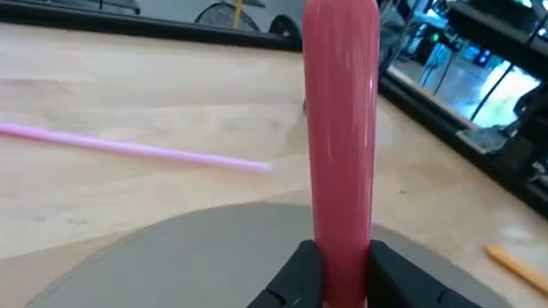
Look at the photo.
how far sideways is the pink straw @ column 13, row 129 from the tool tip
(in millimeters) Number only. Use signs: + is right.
-216
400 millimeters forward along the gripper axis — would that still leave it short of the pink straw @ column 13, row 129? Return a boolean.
false
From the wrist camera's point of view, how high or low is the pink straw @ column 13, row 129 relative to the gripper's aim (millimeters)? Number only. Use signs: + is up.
6
